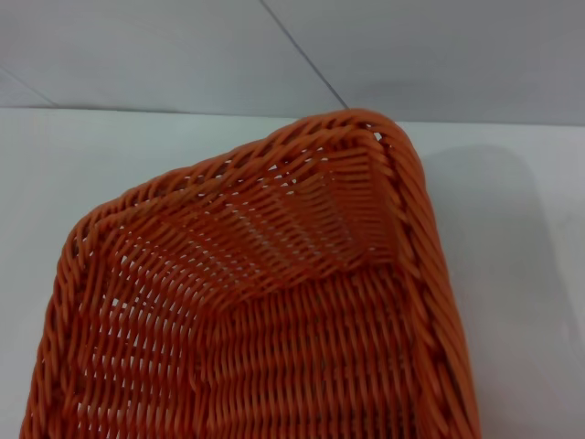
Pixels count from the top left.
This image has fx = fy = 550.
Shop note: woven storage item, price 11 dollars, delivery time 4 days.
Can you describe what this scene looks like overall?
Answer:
An empty reddish-orange woven basket with a braided rim sits on a plain white surface. Behind it is a pale greyish-white wall or panel with a thin dark diagonal line on it. A soft shadow falls on the surface to the right of the basket.
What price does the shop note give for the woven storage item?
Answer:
The note gives a price of 11 dollars.
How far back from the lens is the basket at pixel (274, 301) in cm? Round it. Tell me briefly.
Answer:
33 cm.
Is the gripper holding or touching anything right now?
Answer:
No gripper is visible in view.
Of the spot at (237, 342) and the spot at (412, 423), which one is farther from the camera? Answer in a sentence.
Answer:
My answer is the spot at (237, 342).
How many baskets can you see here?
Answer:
There is one basket.
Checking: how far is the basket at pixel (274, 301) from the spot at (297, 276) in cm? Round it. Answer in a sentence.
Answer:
My estimate is 2 cm.
